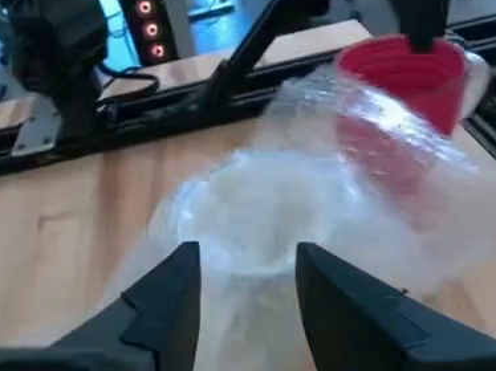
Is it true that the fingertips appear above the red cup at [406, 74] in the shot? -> no
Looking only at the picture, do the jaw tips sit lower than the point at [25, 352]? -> no
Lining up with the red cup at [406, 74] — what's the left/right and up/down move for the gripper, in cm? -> right: 13.3cm and up: 2.8cm
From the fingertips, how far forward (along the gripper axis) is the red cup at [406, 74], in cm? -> approximately 23.3cm
